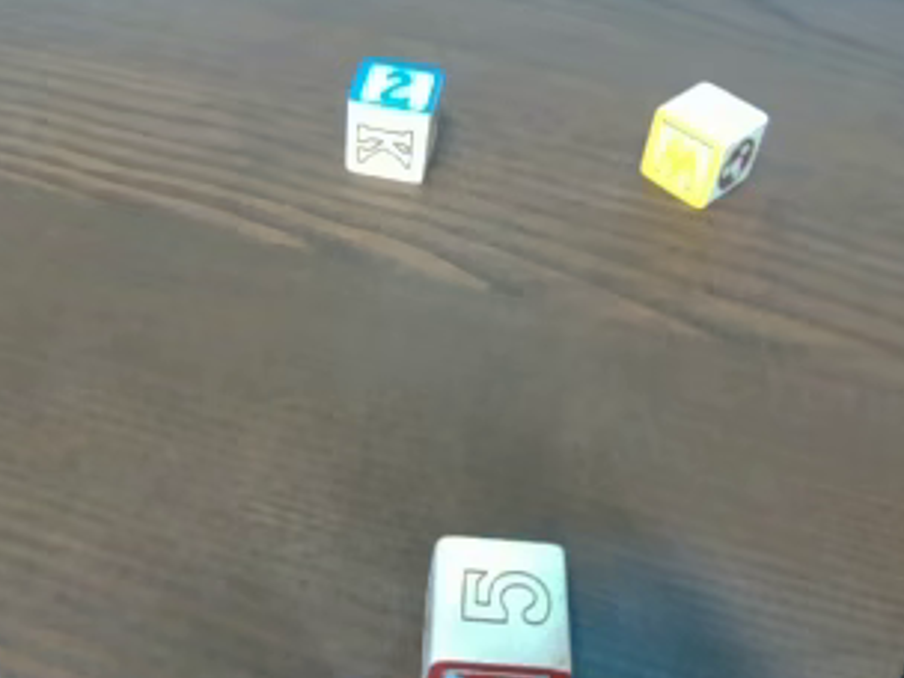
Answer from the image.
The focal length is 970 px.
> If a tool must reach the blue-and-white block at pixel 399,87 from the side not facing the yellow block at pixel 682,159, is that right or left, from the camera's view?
left
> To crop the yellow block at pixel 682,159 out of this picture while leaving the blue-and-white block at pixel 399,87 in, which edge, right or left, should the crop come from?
right
